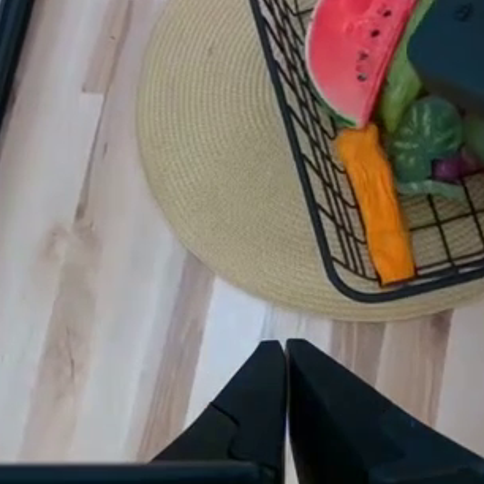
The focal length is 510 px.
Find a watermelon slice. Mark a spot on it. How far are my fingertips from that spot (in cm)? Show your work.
Where the fingertips would meet: pixel (281, 363), depth ≈ 11.0 cm
Watermelon slice: pixel (361, 15), depth ≈ 35.5 cm
Forward = object depth - fingertip depth = 35.5 - 11.0 = 24.5 cm
Right of the fingertips ≈ 7.9 cm
Down from the fingertips ≈ -20.0 cm
Total distance = √(forward² + right² + down²) = √(24.5² + 7.9² + (-20.0)²) = 32.6 cm
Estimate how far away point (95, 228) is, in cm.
42.8
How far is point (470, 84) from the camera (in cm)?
19.7
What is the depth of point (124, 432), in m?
0.397
